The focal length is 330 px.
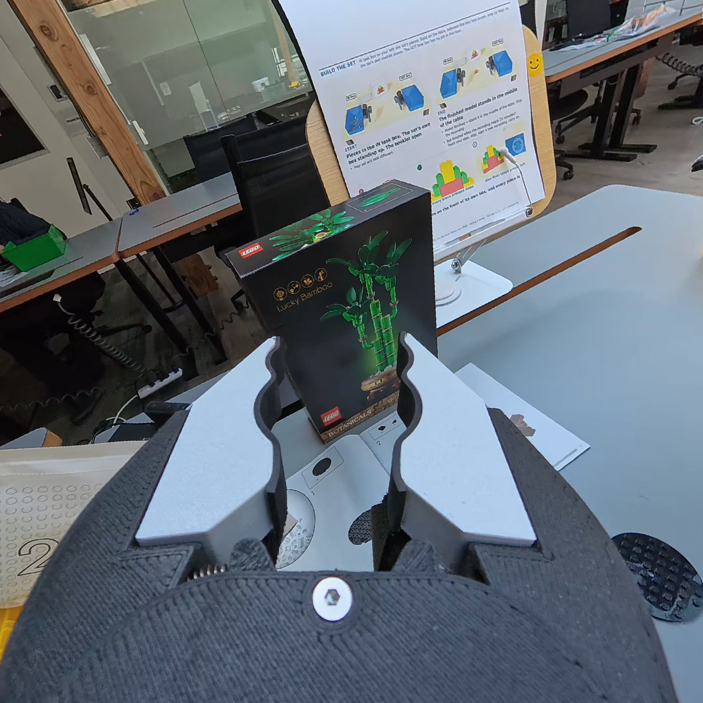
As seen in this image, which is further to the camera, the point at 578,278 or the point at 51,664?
the point at 578,278

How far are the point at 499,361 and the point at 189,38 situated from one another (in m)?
4.028

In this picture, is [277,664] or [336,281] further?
[336,281]

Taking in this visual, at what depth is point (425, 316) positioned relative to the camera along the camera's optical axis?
0.401 m

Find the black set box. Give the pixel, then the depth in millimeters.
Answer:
(345, 298), 330 millimeters

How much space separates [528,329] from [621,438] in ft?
0.662

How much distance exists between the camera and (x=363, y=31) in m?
0.396

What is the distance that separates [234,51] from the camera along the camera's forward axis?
3.167 m

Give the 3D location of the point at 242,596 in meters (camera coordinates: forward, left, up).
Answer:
(0.048, 0.017, -0.037)

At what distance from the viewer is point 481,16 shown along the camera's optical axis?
0.428 metres

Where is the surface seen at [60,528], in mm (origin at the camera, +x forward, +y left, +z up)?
(263, 242, -147)

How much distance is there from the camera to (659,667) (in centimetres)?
4.5

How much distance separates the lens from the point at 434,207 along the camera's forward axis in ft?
1.536

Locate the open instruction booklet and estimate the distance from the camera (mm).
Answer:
(332, 482), 395 mm

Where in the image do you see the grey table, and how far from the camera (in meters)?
[632, 358], 0.440 meters

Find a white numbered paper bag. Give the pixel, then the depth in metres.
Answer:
[10,525], 0.244 metres

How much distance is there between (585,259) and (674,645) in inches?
22.15

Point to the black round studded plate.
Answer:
(660,576)

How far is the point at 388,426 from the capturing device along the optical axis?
442 mm

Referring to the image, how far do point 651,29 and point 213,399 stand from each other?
10.681 feet

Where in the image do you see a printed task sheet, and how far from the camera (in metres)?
(427,100), 0.431 metres

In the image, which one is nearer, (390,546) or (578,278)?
(390,546)

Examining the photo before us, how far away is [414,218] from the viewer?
32.0 centimetres
